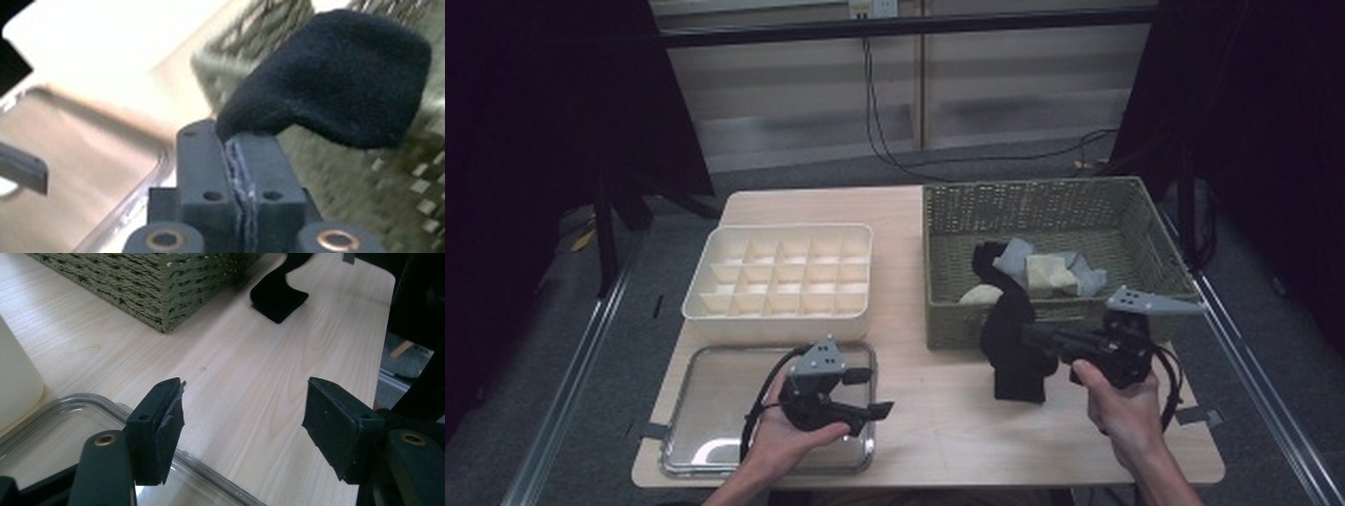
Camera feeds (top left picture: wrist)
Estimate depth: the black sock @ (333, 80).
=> 11.0 centimeters.
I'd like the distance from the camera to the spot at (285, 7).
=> 27.1 centimeters.
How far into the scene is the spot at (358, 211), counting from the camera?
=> 22.8 centimeters.
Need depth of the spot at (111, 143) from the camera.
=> 42.0 centimeters.
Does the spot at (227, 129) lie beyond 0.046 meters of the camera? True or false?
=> True.
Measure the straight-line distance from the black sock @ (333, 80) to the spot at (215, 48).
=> 13.8 centimeters.
